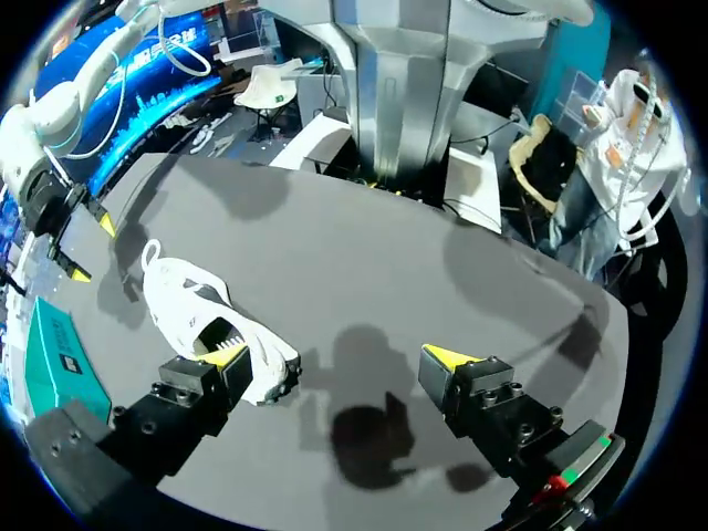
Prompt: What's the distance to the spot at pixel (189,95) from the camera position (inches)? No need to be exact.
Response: 58 inches

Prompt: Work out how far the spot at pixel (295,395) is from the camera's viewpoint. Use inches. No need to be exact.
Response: 10 inches

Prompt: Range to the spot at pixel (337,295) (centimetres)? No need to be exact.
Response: 31 centimetres

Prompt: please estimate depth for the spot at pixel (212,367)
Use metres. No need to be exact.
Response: 0.07 metres

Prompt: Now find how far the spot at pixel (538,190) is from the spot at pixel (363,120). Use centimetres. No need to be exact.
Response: 118 centimetres

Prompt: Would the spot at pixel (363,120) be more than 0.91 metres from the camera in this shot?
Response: no

